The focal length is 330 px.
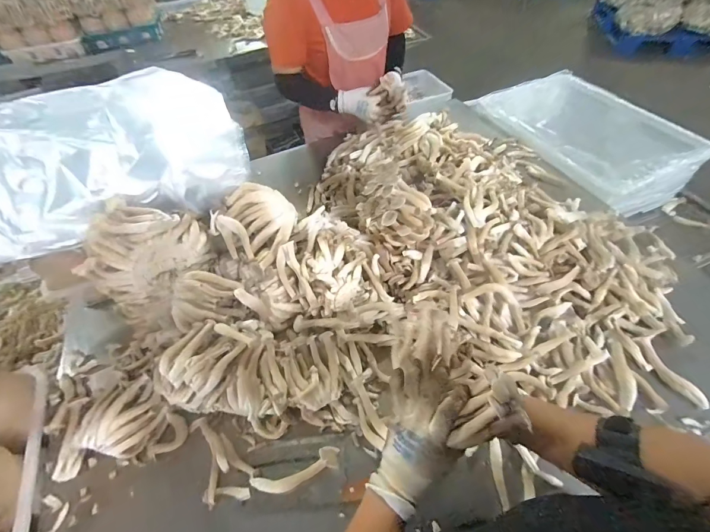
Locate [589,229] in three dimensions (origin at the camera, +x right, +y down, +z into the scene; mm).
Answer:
(498, -77, 702)

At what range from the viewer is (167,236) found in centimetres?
61.1

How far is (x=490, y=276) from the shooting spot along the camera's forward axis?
2.291ft

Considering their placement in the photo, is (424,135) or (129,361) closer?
(129,361)

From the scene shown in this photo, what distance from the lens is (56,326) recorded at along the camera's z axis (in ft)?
3.270

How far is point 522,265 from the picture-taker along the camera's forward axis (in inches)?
27.60

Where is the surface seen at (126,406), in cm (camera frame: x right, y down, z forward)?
(-40.3, 24.8, 58.4)

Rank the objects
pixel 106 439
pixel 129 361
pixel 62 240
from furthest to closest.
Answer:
pixel 129 361
pixel 62 240
pixel 106 439

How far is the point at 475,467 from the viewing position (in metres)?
0.549

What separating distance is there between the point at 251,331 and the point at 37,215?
0.415 m

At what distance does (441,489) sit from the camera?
0.543 meters

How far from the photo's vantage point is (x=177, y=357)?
577 millimetres

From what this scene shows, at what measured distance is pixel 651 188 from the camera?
1.027 metres

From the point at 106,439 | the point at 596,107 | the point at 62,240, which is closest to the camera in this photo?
the point at 106,439

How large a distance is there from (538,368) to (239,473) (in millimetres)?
576

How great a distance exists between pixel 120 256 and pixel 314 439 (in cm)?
47.8

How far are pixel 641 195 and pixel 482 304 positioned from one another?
0.812 m

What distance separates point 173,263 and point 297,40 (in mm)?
805

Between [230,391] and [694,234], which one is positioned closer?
[230,391]

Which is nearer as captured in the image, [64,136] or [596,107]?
[64,136]

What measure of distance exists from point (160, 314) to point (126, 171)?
0.285m

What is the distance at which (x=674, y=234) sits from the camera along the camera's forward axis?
3.861 feet

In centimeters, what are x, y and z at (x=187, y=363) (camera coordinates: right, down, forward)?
(-28.1, 16.3, 55.7)
